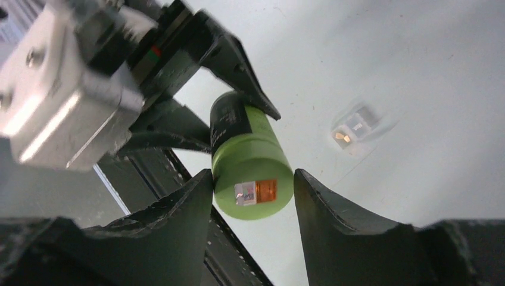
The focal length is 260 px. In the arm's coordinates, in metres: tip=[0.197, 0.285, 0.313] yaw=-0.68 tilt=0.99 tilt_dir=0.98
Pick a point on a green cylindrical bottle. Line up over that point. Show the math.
Green cylindrical bottle: pixel (251, 169)
Where the gripper would land: (253, 173)
Error right in the picture ≈ 0.001 m
Error up in the picture ≈ 0.002 m
Picture right, in the arm's axes = (cos(yaw), sin(yaw)) = (cos(-0.68), sin(-0.68)) = (0.778, -0.629)
Picture up, in the arm's axes = (-sin(yaw), cos(yaw)) = (0.629, 0.778)
Move = error right × picture right + error up × picture up = 0.001 × (0.778, -0.629) + 0.002 × (0.629, 0.778) = (0.002, 0.001) m
Target = tip + move = (0.197, 0.285) + (0.002, 0.001) = (0.199, 0.286) m
Length of the move = √(0.002² + 0.001²) = 0.002 m
Lined up before the move (within 0.02 m)? 0.002 < 0.02, so yes
